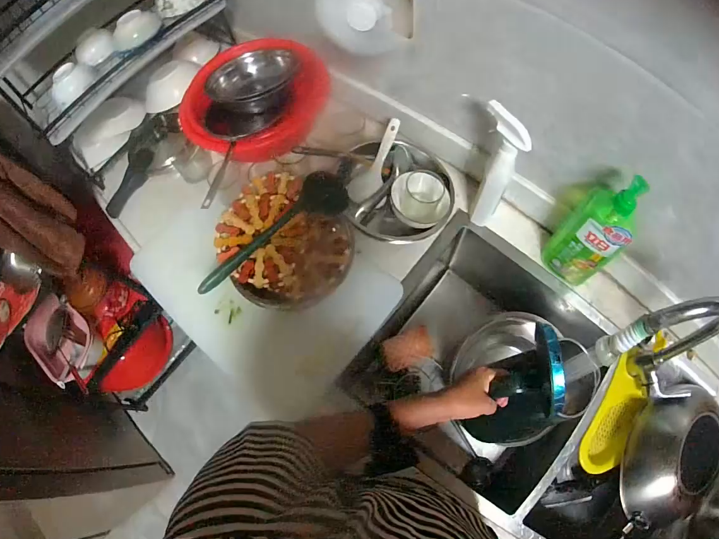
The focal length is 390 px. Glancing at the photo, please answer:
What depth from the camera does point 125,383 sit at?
116.4 centimetres

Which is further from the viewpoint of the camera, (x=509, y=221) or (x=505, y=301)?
(x=505, y=301)

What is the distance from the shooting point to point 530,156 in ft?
1.955

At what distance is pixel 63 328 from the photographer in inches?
36.61

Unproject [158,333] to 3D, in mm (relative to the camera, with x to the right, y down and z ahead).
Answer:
(-702, 241, 1225)

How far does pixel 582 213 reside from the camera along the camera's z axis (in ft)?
1.834

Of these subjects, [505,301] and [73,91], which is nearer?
[73,91]

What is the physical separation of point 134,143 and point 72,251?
321mm

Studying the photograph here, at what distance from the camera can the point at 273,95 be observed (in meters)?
0.724

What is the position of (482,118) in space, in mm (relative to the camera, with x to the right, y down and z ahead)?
(221, -260, 619)

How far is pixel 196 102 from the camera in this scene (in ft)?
2.313

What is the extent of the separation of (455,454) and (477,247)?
1.453 feet

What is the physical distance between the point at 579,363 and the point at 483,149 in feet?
1.383

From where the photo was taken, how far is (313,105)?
2.431 ft

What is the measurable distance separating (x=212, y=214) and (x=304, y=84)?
0.332 m

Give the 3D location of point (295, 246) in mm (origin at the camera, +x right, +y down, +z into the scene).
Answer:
(-105, -38, 636)

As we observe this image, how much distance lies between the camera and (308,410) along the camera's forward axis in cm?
60.3

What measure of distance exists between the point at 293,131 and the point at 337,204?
22.8cm

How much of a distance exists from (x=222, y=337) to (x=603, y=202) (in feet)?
2.238

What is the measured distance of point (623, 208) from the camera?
0.464 m
